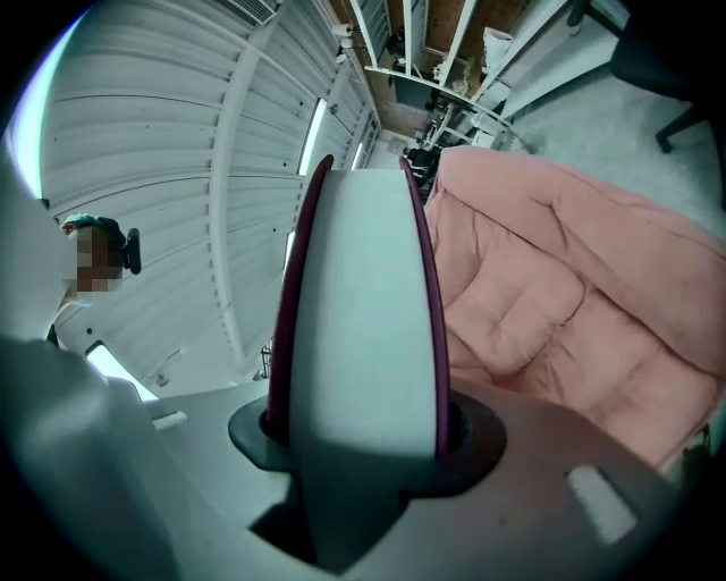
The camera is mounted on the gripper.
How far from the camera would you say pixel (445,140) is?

332 centimeters

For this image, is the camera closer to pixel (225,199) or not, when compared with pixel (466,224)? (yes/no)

no

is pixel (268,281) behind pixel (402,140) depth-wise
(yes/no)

no

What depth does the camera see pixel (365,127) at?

400 centimeters

